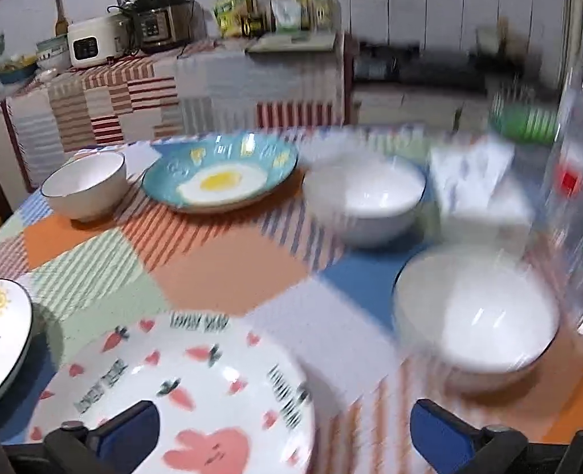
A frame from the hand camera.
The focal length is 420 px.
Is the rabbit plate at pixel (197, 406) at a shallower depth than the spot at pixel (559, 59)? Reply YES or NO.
YES

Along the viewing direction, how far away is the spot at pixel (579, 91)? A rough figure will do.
14 inches

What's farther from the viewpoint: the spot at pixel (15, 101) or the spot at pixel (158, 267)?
the spot at pixel (15, 101)

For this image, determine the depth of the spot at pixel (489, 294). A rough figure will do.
11 inches

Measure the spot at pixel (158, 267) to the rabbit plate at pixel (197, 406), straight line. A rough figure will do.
7 inches

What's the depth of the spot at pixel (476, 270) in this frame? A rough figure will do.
12 inches

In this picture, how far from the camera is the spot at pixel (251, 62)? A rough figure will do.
50 inches

